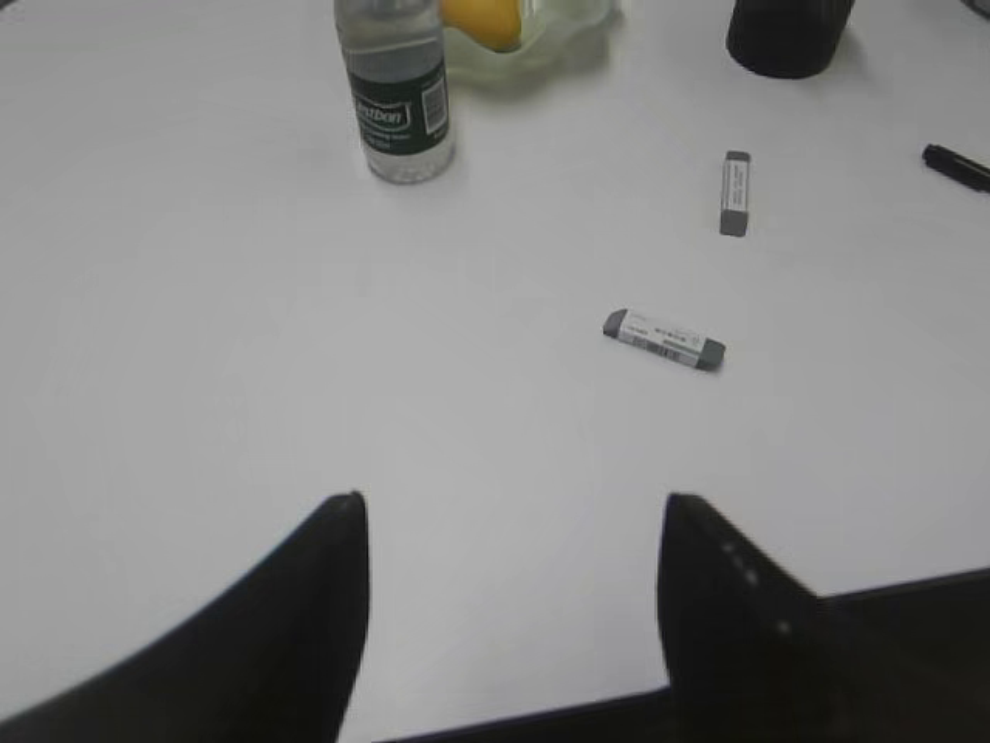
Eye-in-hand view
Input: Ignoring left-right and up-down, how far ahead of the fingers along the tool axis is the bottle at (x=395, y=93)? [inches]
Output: 14.1
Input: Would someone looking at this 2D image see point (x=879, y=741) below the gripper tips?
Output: yes
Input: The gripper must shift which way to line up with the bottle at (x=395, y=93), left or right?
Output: left
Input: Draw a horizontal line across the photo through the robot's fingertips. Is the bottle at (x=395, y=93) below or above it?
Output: above
